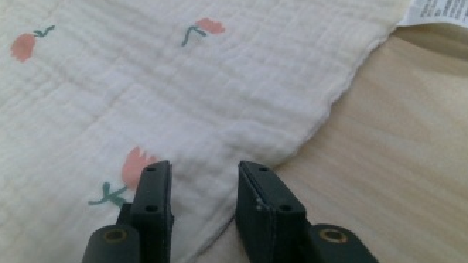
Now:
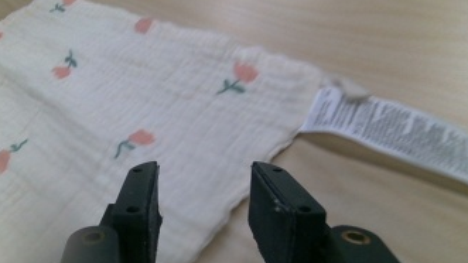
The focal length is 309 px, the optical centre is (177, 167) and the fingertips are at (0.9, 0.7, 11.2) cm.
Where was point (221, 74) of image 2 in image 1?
out of view
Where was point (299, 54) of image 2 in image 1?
out of view
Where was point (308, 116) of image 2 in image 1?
[410, 9]
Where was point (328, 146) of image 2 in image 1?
[431, 45]
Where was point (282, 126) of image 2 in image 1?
[378, 18]
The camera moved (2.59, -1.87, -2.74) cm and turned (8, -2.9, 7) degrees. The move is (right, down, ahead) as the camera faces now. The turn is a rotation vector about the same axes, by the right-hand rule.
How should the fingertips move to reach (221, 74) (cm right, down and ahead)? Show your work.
In image 1: out of view, so can't triangulate
Depth by eye: about 19.7 cm
Right of the camera = (x - centre x) * depth / focal length = (221 - 177) * 19.7 / 309 = 2.8 cm
Down from the camera = (y - centre y) * depth / focal length = (74 - 167) * 19.7 / 309 = -5.9 cm
From the fingertips = (right, down, depth) - fingertips = (2.8, -5.9, 19.7) - (0.9, 0.7, 11.2) = (1.9, -6.6, 8.5) cm
Between the fingers? no
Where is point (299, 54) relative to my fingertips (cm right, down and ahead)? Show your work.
In image 1: out of view, so can't triangulate
Depth by eye: about 19.2 cm
Right of the camera = (x - centre x) * depth / focal length = (299 - 177) * 19.2 / 309 = 7.6 cm
Down from the camera = (y - centre y) * depth / focal length = (54 - 167) * 19.2 / 309 = -7.0 cm
From the fingertips = (right, down, depth) - fingertips = (7.6, -7.0, 19.2) - (0.9, 0.7, 11.2) = (6.7, -7.7, 8.0) cm
Between the fingers? no
